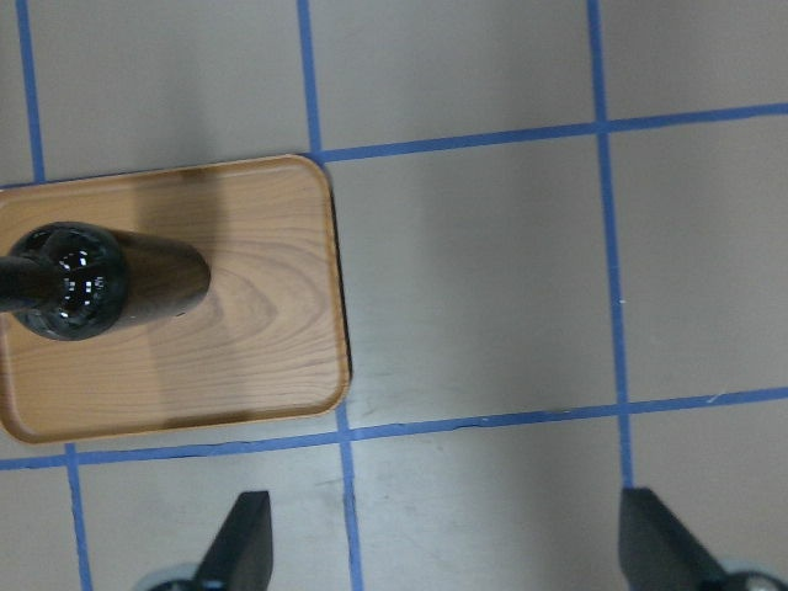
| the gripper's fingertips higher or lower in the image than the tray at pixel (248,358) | Lower. |
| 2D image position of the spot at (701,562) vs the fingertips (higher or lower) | Lower. |
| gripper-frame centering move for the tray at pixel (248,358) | Left: 142mm; down: 31mm. |
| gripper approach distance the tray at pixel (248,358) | 332mm. |
